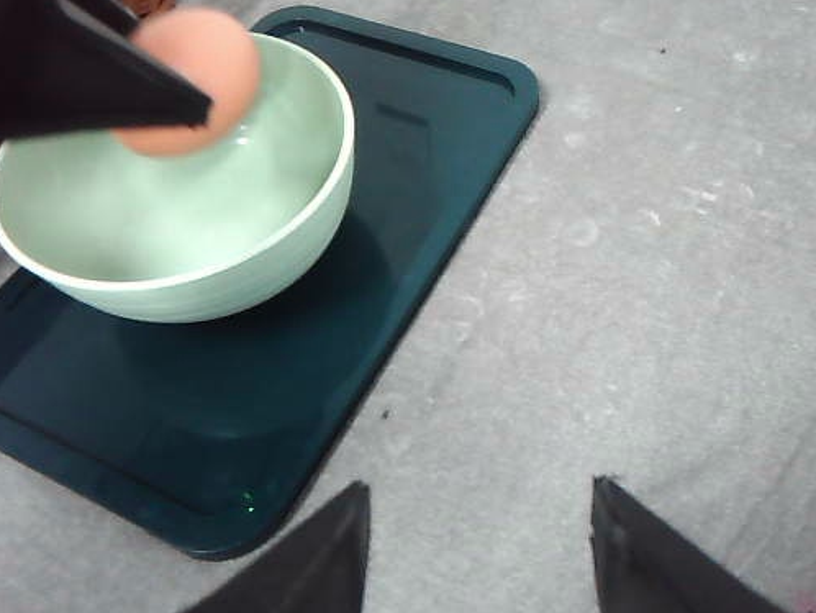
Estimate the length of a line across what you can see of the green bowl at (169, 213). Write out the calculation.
Physical size ~ 12.1 cm
Edges: (29, 269), (355, 124)
Size in pixels = sqrt((355 - 29)**2 + (269 - 124)**2) = 357 px
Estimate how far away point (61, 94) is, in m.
0.209
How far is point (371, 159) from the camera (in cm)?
34.8
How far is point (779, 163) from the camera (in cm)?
33.9
